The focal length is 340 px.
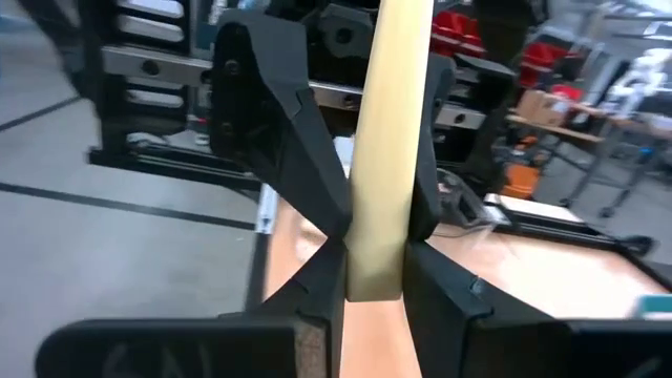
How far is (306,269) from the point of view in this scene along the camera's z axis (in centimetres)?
7.9

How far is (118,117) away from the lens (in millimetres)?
139

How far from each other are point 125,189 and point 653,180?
5.862 meters

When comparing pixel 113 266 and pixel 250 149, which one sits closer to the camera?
pixel 250 149

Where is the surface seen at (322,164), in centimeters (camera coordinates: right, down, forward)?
(-0.4, -0.7, 9.5)

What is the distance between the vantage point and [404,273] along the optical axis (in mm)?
94

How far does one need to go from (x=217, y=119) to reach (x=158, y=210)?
1818 mm

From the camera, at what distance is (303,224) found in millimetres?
491

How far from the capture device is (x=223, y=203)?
1.970 meters

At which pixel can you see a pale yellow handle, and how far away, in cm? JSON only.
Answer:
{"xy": [391, 125], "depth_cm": 9.7}

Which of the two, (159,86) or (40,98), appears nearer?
(159,86)

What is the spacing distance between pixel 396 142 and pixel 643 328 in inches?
2.74

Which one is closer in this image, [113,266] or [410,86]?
[410,86]

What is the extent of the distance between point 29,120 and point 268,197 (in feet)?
8.778

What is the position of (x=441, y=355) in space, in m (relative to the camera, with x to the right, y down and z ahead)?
(0.021, 0.035, 0.070)

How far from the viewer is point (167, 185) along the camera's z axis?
1.970m

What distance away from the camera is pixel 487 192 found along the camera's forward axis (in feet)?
1.996

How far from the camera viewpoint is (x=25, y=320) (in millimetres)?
1069
